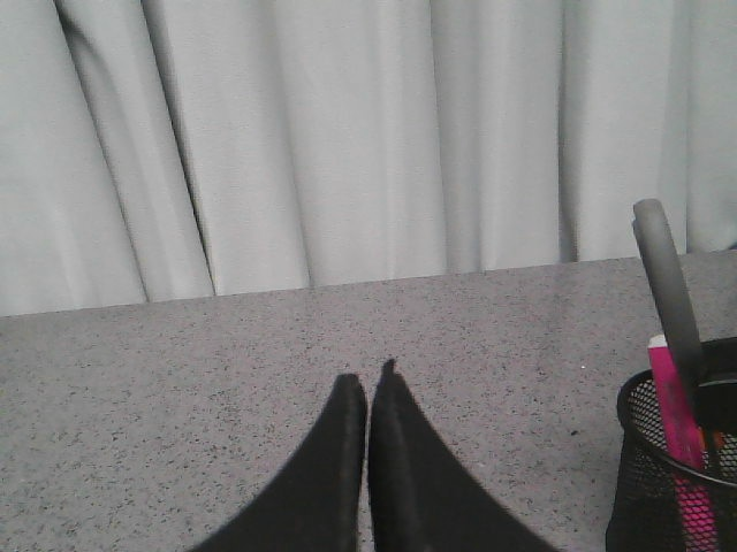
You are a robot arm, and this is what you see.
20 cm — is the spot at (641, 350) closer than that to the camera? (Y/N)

N

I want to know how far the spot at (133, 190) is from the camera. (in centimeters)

58.9 cm

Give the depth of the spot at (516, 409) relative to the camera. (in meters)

0.431 m

